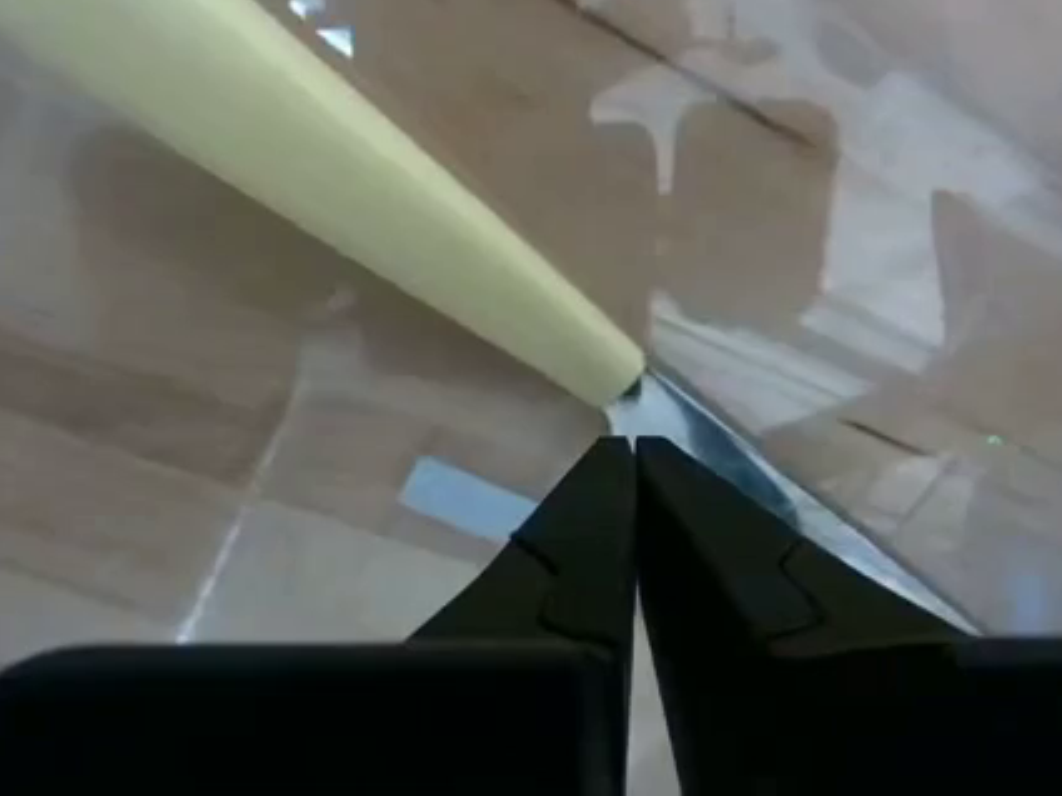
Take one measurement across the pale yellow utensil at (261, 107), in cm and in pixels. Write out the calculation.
Real size ~ 1.9 cm
Endpoints: (212, 173), (307, 47)
Size in the image = sqrt((307 - 212)**2 + (173 - 47)**2) = 158 px
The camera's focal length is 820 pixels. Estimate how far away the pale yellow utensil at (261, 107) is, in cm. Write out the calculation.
Distance from the camera = focal length * real size / size in the image = 820 * 1.9 / 158 = 9.9 cm
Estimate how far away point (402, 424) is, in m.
0.12
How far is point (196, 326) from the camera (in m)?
0.11
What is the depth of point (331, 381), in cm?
11.8
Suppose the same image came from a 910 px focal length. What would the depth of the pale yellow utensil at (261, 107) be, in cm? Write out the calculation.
Distance from the camera = focal length * real size / size in the image = 910 * 1.9 / 158 = 10.9 cm
